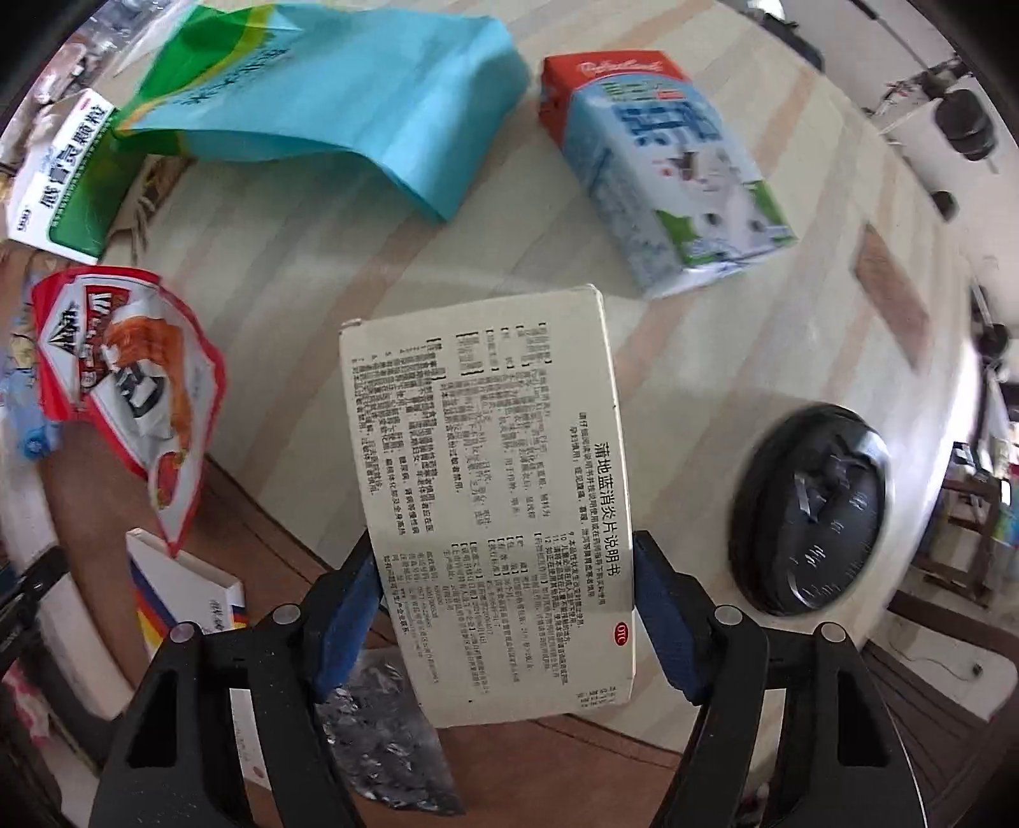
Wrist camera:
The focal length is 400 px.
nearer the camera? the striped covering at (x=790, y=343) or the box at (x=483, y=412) box
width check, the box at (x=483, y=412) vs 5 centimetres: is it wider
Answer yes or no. yes
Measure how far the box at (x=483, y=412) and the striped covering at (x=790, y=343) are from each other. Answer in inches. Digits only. 7.2
